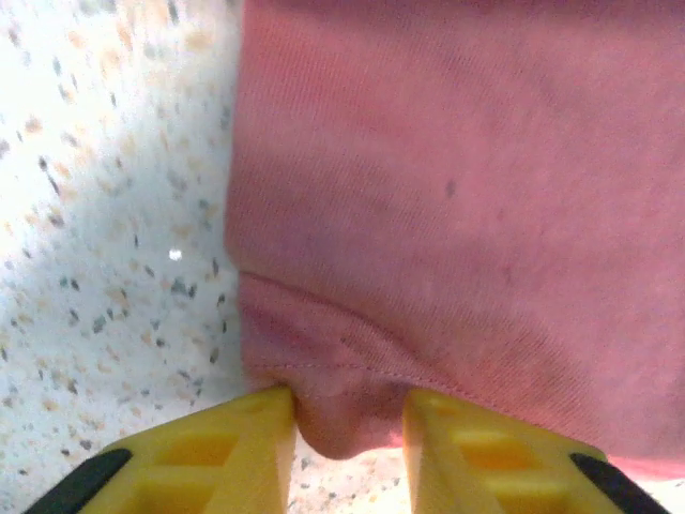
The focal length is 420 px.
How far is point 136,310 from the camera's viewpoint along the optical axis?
90 mm

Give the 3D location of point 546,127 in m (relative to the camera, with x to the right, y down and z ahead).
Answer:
(0.038, -0.024, 0.077)

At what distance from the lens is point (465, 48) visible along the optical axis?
0.072 metres

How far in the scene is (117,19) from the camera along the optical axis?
7.0 cm

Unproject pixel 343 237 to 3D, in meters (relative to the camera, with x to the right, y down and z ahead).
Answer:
(0.000, -0.004, 0.084)

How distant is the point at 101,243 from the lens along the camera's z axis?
0.085 meters

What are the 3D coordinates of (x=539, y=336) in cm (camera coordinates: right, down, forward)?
(4.3, 1.8, 9.1)

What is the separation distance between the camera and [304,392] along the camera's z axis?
0.090 meters

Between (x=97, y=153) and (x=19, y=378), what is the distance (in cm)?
5.9

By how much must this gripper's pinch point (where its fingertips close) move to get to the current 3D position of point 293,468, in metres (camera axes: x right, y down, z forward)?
(-0.014, 0.020, 0.013)

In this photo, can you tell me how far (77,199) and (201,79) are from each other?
0.035m

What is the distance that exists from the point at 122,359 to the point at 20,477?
0.050 meters

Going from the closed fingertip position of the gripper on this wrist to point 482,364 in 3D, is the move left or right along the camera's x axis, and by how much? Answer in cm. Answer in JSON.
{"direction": "right", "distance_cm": 3.0}

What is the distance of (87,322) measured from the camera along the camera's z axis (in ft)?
0.299

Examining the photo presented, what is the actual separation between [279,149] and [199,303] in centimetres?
3.7

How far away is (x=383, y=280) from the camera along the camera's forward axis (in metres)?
0.087

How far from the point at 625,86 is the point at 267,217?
70 mm

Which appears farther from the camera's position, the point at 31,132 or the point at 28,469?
the point at 28,469

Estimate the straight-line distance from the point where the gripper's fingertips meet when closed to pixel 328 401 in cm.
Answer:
0.5

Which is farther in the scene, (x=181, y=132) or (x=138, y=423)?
(x=138, y=423)

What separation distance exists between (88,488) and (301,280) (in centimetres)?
4.8

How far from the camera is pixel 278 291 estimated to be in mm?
88

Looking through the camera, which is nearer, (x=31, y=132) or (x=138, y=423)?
(x=31, y=132)

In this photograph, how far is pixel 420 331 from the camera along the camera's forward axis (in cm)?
9.0

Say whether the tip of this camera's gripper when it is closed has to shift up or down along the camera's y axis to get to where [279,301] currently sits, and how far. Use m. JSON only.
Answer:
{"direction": "up", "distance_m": 0.025}
